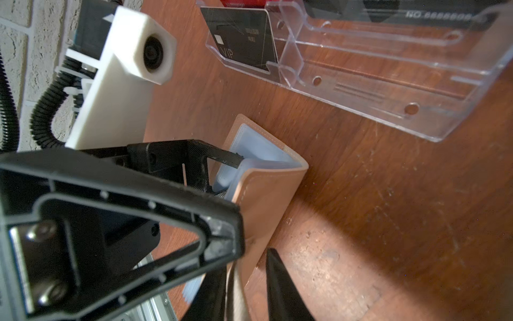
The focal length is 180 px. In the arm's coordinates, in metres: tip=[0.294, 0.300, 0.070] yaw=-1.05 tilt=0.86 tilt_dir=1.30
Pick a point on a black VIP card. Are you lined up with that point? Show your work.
Black VIP card: at (239, 27)
Where the gripper would land if lowered straight down: (292, 231)
Error right in the picture ≈ -0.026 m
Error up in the picture ≈ 0.154 m
Picture right, in the arm's axes = (cos(yaw), sin(yaw)) = (cos(-1.05), sin(-1.05)) = (0.498, -0.867)
Picture up, in the arm's axes = (-sin(yaw), cos(yaw)) = (0.867, 0.498)
Move = error right × picture right + error up × picture up = -0.026 × (0.498, -0.867) + 0.154 × (0.867, 0.498) = (0.121, 0.099) m
Goal = tip + move = (0.294, 0.300) + (0.121, 0.099) = (0.415, 0.399) m
Length of the move = √(0.121² + 0.099²) = 0.156 m
Lined up (within 0.02 m)? 0.156 ≥ 0.02, so no
